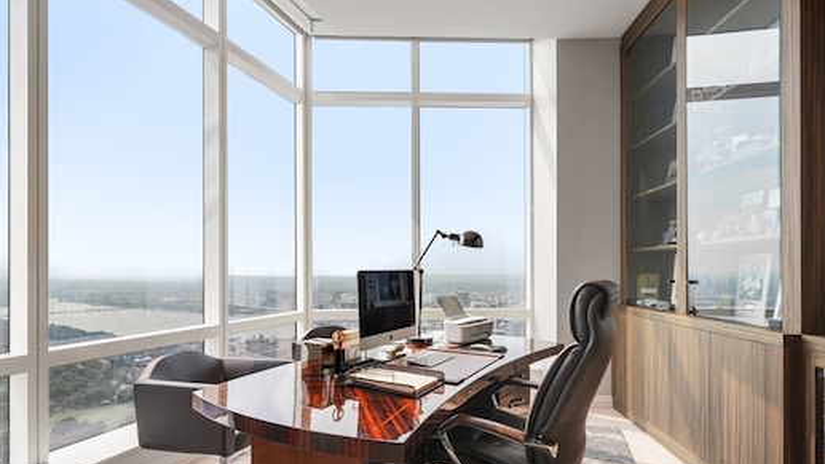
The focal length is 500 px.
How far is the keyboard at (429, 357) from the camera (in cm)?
240.1
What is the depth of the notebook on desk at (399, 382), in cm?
190.8
